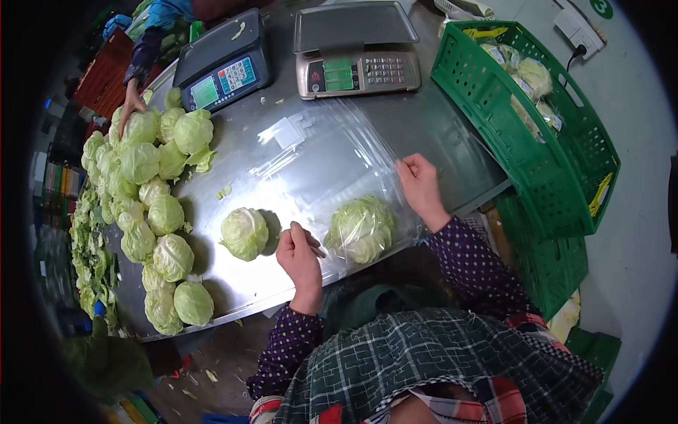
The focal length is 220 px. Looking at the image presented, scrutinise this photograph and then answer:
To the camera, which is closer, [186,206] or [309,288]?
[309,288]

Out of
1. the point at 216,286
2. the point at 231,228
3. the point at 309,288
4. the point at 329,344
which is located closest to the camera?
the point at 329,344

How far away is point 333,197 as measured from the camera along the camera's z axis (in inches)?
20.26

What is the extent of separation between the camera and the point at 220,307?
48.6 centimetres

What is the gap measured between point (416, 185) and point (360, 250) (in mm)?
154

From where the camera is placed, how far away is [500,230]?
80.7 cm

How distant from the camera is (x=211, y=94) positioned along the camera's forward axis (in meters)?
0.51

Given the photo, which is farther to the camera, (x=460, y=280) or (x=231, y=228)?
(x=231, y=228)

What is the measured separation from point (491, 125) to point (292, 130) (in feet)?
1.72

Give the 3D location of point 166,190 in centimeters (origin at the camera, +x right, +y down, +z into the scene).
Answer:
(-60.6, -4.9, 48.7)

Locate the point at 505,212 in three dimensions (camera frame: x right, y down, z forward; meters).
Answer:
(0.587, 0.028, 0.714)

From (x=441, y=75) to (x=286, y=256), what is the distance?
0.62m

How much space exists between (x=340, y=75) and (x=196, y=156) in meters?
0.48

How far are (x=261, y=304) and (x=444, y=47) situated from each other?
2.734 ft

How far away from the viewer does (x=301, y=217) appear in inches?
20.39

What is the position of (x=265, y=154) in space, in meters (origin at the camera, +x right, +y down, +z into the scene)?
(-0.243, -0.136, 0.526)

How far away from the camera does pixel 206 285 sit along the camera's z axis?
48.9 cm

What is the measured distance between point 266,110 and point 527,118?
2.430ft

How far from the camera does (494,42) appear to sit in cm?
44.9

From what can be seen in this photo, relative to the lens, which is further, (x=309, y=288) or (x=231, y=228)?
(x=231, y=228)

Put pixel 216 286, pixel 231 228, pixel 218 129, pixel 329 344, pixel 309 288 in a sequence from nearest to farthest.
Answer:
pixel 329 344 → pixel 309 288 → pixel 231 228 → pixel 216 286 → pixel 218 129

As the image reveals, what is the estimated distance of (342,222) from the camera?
1.311 ft

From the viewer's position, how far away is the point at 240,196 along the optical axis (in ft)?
1.73
